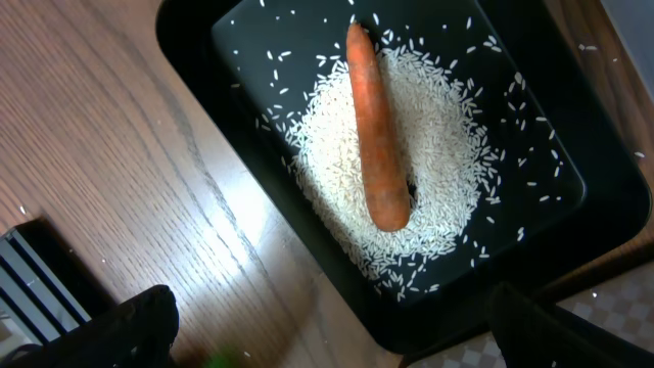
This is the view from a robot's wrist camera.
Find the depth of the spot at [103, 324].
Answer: about 0.069 m
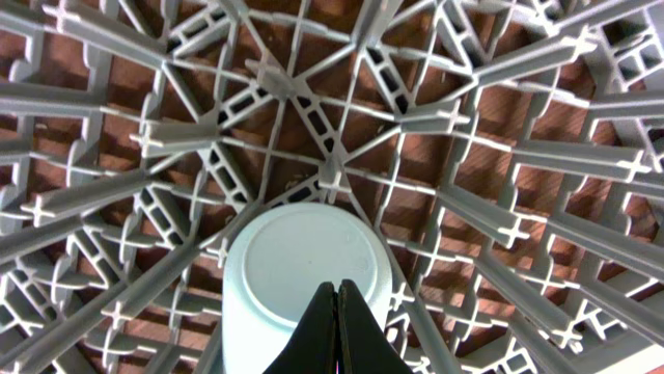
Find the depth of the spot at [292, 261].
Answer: about 0.112 m
